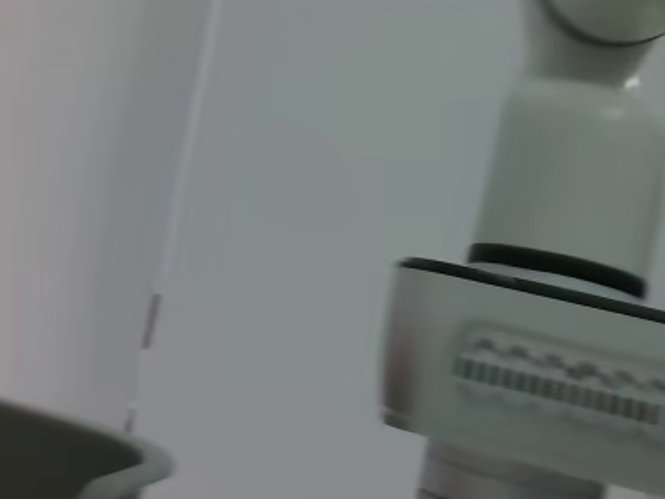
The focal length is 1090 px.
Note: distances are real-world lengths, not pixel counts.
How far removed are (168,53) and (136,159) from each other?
0.086 meters

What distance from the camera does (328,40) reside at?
858mm

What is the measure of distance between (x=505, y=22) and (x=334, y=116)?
0.489ft

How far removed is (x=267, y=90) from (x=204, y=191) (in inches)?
3.70

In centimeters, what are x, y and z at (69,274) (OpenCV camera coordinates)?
(-17.6, 1.7, 74.6)

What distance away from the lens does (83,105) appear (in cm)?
72.6

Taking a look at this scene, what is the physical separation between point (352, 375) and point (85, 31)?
32.1 centimetres

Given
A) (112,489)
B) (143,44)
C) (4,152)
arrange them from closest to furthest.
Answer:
(112,489)
(4,152)
(143,44)

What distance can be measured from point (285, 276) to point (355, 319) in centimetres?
6.5

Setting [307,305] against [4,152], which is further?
[307,305]

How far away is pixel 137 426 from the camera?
87.2 centimetres

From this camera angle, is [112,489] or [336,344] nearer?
[112,489]

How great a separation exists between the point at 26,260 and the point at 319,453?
0.279 m

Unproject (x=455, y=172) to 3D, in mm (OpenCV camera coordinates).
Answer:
(94, -59, 837)

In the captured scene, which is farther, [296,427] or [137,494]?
[296,427]

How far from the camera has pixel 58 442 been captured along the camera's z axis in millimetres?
370

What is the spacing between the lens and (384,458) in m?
0.836

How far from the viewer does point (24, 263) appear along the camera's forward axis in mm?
695

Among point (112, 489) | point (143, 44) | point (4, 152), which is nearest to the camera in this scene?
point (112, 489)

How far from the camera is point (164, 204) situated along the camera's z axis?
86.5 centimetres

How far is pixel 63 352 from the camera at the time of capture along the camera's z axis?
75.9 centimetres

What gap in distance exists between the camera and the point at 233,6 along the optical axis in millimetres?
873

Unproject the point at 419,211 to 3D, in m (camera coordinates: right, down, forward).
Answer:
(0.066, -0.029, 0.840)
